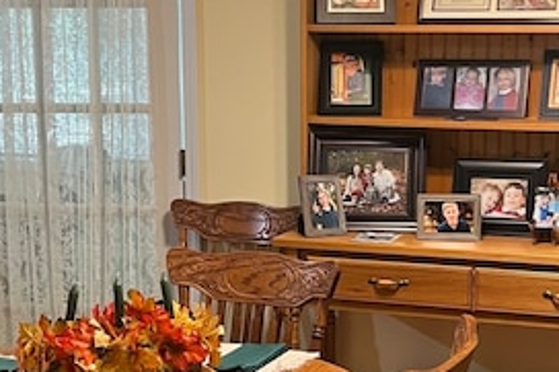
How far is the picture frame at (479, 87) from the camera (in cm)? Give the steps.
Endpoints: (416, 89), (529, 90)
Physical size ≈ 34.8 cm
Size in pixels = √((529 − 416)² + (90 − 89)²) = 113 px
Focal length ≈ 1270 px
Distance from the camera = focal length × physical size / size in pixels = 1270 × 34.8 / 113 = 391.1 cm
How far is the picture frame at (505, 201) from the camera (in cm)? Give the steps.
Endpoints: (453, 184), (545, 184)
Physical size ≈ 28.4 cm
Size in pixels = 545 − 453 = 92 px
Distance from the camera = focal length × physical size / size in pixels = 1270 × 28.4 / 92 = 392.0 cm
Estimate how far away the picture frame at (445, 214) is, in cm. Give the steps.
Endpoints: (416, 217), (481, 217)
Physical size ≈ 19.8 cm
Size in pixels = 481 − 416 = 65 px
Distance from the camera = focal length × physical size / size in pixels = 1270 × 19.8 / 65 = 386.9 cm
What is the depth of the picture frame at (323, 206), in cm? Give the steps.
Endpoints: (323, 175), (323, 236)
Physical size ≈ 19.1 cm
Size in pixels = 236 − 175 = 61 px
Distance from the camera = focal length × physical size / size in pixels = 1270 × 19.1 / 61 = 397.7 cm
